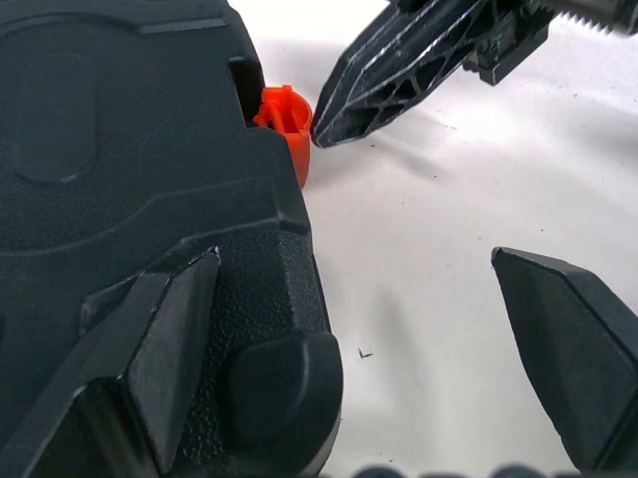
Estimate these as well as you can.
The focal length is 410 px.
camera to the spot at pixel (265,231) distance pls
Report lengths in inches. Relative to the camera, the spot at pixel (265,231) sits at a depth of 4.3 in.
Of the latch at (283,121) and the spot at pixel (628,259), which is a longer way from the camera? Of the two, the latch at (283,121) and the spot at pixel (628,259), the farther is the spot at pixel (628,259).
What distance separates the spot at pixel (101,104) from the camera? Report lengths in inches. Relative to the camera, the spot at pixel (101,104) sits at a depth of 5.2 in.
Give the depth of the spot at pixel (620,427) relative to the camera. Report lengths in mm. The estimated depth of the spot at pixel (620,427) from the camera is 63 mm.
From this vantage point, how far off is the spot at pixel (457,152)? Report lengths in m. The range from the camera to the spot at pixel (457,152) is 0.216 m.
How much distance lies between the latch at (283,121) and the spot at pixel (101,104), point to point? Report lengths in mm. The spot at pixel (101,104) lies at a distance from the latch at (283,121) of about 61 mm.
